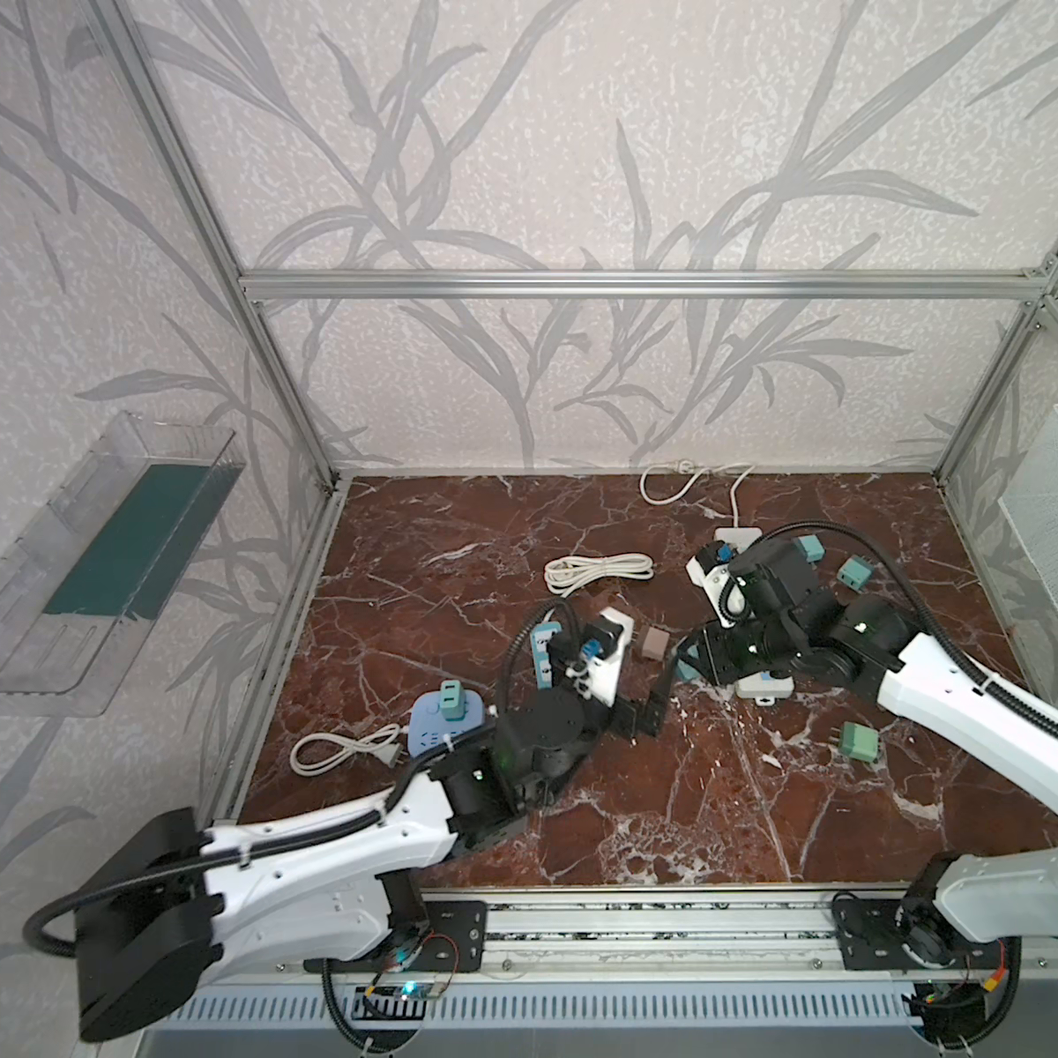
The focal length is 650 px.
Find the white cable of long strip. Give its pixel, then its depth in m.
(748, 467), 1.256 m
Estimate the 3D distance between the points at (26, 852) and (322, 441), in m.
0.757
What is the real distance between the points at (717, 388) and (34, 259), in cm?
92.0
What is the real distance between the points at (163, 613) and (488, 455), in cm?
68.7
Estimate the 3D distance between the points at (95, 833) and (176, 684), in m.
0.192
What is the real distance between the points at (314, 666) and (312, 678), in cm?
2.0
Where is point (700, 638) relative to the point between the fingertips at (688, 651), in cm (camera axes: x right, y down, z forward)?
0.1, -3.2, -10.1
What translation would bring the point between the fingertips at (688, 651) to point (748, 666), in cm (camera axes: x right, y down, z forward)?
5.0, -0.5, -11.0
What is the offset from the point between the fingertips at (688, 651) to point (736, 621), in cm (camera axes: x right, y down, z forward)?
3.8, -5.1, -10.3
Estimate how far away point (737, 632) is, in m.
0.675
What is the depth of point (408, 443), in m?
1.238
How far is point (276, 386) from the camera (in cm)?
108.7
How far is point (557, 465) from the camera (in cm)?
129.2
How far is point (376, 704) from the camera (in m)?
0.952
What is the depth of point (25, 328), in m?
0.638
